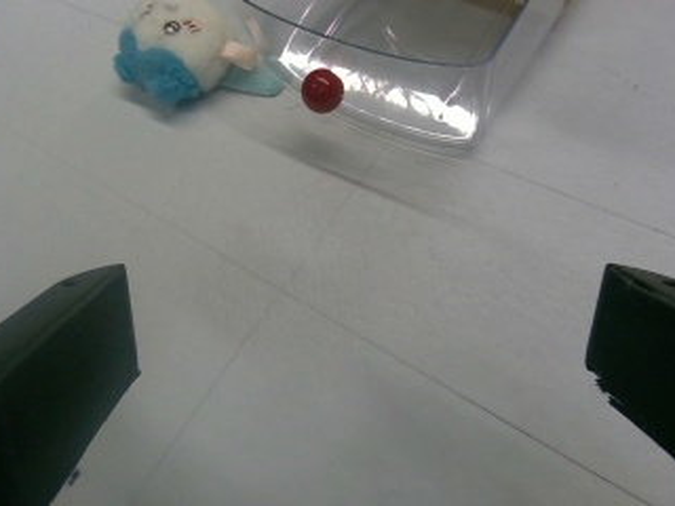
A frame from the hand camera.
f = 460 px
| pixel [547, 313] vs pixel [112, 374] closest | pixel [112, 374] |
| camera range to pixel [422, 479] | 14.7 centimetres |
| closer one (pixel [585, 108], pixel [285, 414]) | pixel [285, 414] |
| sensor-to-pixel [287, 102] distance | 22.7 centimetres |
| pixel [429, 190] z distance from camera | 19.6 centimetres |
